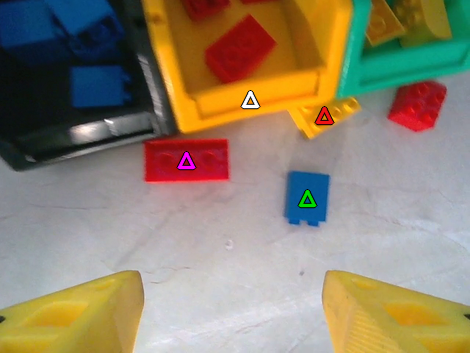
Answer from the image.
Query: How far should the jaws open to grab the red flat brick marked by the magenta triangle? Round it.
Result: A gripper closing on the red flat brick marked by the magenta triangle needs an opening of about 3 centimeters.
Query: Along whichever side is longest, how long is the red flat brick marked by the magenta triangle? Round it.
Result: The longest side of the red flat brick marked by the magenta triangle is approximately 6 centimeters.
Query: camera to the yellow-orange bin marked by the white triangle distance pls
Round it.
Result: The yellow-orange bin marked by the white triangle has a depth from the camera of 21 centimeters.
